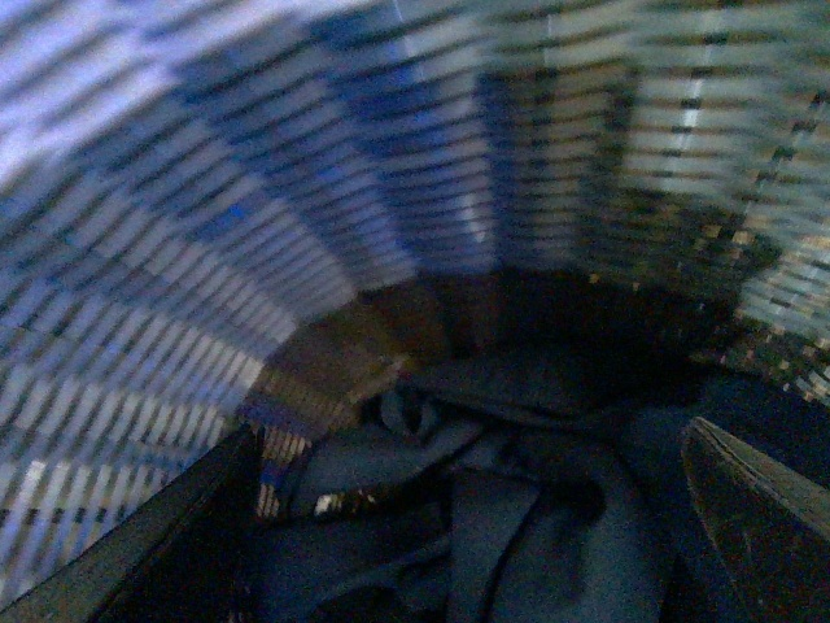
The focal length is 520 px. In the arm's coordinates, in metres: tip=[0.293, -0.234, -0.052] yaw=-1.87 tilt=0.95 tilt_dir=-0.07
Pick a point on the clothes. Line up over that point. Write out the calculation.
Clothes: at (493, 521)
Going straight down, the gripper lands at: (533, 491)
Gap right in the picture ≈ -0.019 m
Gap up in the picture ≈ -0.013 m
Picture right, in the arm's axes = (cos(yaw), sin(yaw)) = (cos(-1.87), sin(-1.87)) = (-0.295, -0.956)
Picture up, in the arm's axes = (-sin(yaw), cos(yaw)) = (0.956, -0.295)
Move = gap right · picture right + gap up · picture up = -0.019 · (-0.295, -0.956) + (-0.013) · (0.956, -0.295) = (-0.007, 0.022) m
New position = tip + move = (0.293, -0.234) + (-0.007, 0.022) = (0.286, -0.212) m
Distance to move = √((-0.007)² + 0.022²) = 0.023 m
Already lined up (within 0.02 m)? 0.023 ≥ 0.02, so no
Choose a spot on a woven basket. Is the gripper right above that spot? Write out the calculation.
Woven basket: at (261, 195)
Going straight down, the gripper lands at: (533, 491)
Gap right in the picture ≈ -0.075 m
Gap up in the picture ≈ 0.090 m
Picture right, in the arm's axes = (cos(yaw), sin(yaw)) = (cos(-1.87), sin(-1.87)) = (-0.295, -0.956)
Picture up, in the arm's axes = (-sin(yaw), cos(yaw)) = (0.956, -0.295)
Move = gap right · picture right + gap up · picture up = -0.075 · (-0.295, -0.956) + 0.090 · (0.956, -0.295) = (0.108, 0.045) m
New position = tip + move = (0.293, -0.234) + (0.108, 0.045) = (0.401, -0.189) m
Distance to move = √(0.108² + 0.045²) = 0.117 m
Lined up (within 0.02 m)? 0.117 ≥ 0.02, so no
